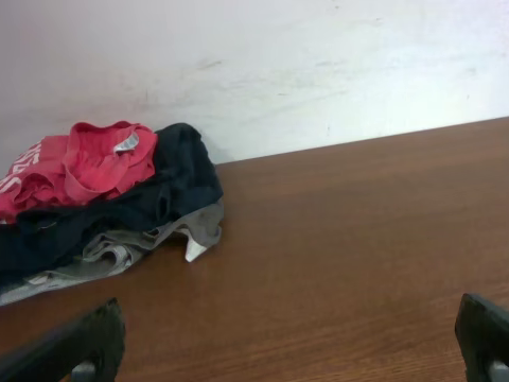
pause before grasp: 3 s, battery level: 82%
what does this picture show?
a pile of red, dark and grey clothes on a brown wooden surface against a white wall, with dark gripper fingers at the bottom corners.
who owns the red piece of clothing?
the photo can't tell me who owns it.
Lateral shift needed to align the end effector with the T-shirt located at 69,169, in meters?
My estimate is 0.262 metres to the left.
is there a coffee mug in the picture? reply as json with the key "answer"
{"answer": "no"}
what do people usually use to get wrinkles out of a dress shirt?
an iron
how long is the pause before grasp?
3 s
